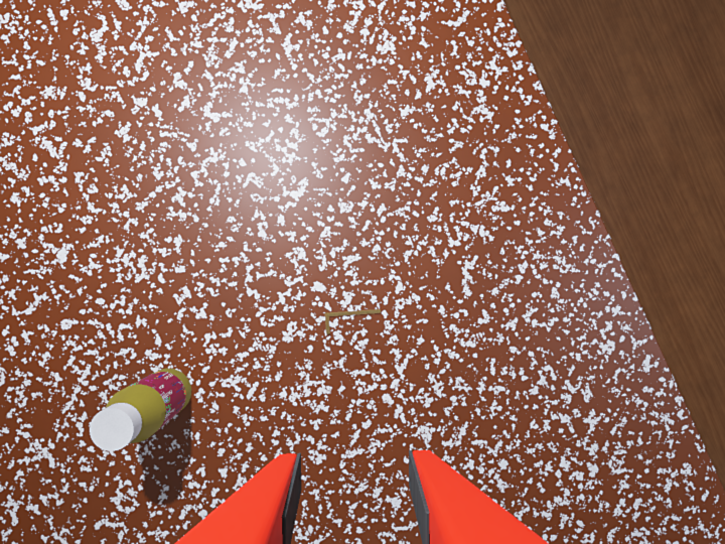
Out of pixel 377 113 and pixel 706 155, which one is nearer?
pixel 377 113

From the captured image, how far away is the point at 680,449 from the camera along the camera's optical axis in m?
0.435

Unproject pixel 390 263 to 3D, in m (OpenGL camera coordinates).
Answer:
(0.027, 0.008, -0.422)

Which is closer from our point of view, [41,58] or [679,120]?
[41,58]

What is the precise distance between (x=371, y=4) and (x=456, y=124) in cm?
14.1

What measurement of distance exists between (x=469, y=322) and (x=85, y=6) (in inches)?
18.39

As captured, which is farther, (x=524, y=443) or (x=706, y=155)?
(x=706, y=155)

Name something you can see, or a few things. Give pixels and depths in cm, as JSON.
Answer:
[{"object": "bottle", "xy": [140, 409], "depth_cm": 32.7}, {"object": "hex key", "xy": [346, 313], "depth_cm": 41.6}]

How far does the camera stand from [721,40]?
129.5 centimetres

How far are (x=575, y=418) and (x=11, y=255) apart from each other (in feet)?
1.818

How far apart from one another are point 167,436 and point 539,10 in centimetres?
142.6

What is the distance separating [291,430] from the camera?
417 mm

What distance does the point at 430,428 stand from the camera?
0.423m

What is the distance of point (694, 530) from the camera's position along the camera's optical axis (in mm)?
435

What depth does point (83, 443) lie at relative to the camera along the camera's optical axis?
0.408 metres

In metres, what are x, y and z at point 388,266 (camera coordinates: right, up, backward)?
(0.025, 0.005, -0.422)

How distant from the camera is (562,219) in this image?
43.0 centimetres

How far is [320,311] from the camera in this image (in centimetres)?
41.9
